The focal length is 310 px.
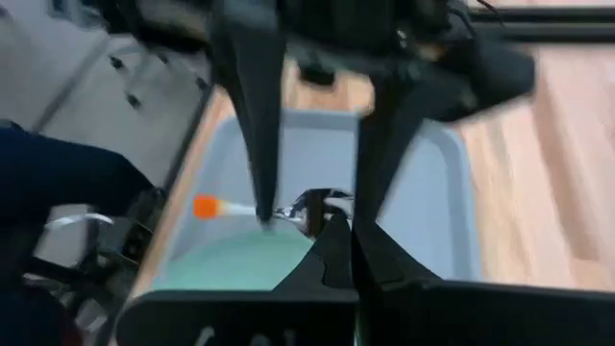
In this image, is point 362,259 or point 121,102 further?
point 121,102

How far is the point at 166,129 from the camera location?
5.638 ft

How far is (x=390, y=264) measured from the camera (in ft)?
0.220

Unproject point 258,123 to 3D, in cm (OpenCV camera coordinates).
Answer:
(-2.1, -2.1, 12.7)

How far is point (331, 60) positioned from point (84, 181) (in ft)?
2.736

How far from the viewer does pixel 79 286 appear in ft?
3.689

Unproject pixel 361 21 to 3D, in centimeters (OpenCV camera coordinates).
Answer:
(2.3, -6.9, 13.7)

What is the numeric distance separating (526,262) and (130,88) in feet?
7.081

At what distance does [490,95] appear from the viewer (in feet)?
0.498

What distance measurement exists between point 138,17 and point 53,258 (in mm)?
1616

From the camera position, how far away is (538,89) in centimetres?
48.2

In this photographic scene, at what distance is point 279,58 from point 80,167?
0.833 metres

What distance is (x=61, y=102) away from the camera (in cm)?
193.3

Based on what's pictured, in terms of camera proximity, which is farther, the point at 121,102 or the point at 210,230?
the point at 121,102

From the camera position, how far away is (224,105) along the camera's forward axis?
1.761 feet

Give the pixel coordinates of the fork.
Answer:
[290, 210]

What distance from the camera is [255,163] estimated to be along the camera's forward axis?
13.0cm

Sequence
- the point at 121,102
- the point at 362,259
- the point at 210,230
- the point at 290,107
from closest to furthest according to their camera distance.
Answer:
1. the point at 362,259
2. the point at 210,230
3. the point at 290,107
4. the point at 121,102
